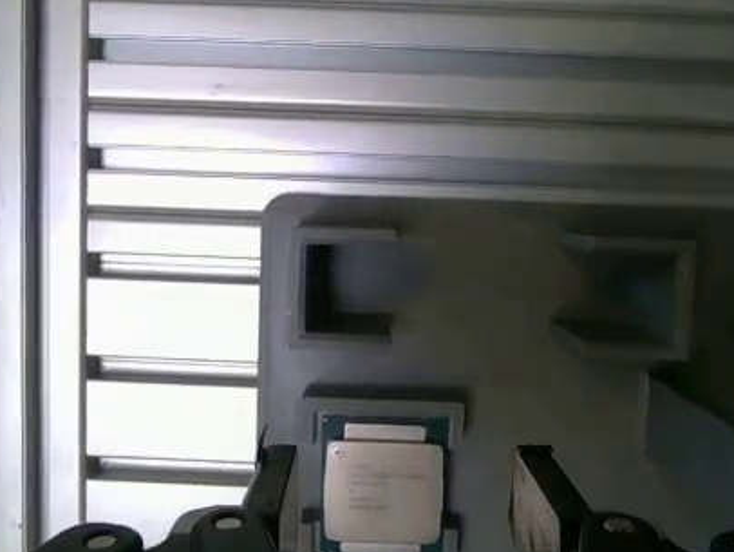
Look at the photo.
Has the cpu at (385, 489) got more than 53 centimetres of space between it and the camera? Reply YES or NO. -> NO
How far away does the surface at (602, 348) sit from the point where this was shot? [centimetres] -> 22.6 centimetres
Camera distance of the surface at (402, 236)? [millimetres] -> 260 millimetres
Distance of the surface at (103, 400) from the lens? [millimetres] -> 274 millimetres
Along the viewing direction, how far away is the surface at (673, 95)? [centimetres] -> 26.1 centimetres
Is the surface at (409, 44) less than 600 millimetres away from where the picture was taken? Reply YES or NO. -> YES
